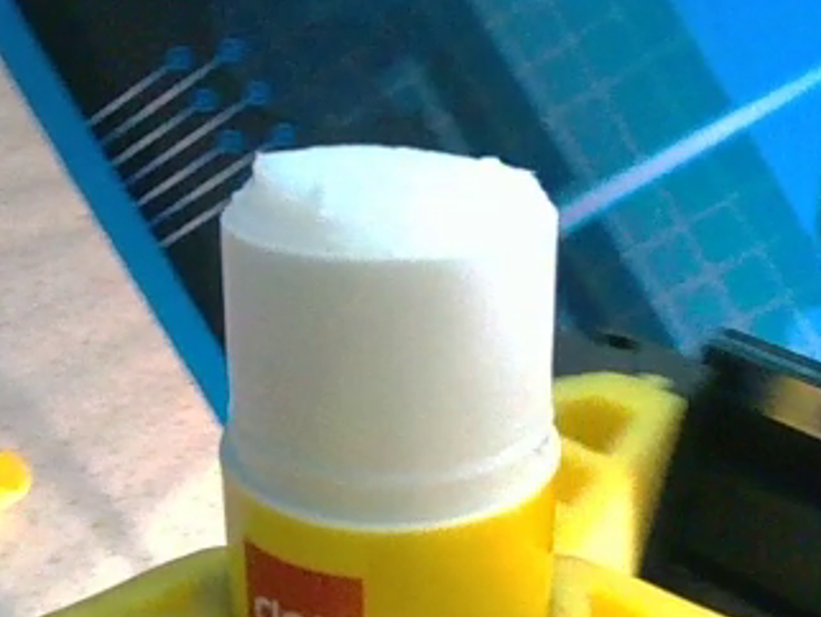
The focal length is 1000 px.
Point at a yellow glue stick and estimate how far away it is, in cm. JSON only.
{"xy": [391, 442], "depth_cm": 6.4}
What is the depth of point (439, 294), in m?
0.062
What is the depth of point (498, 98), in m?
0.687
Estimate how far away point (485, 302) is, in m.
0.063
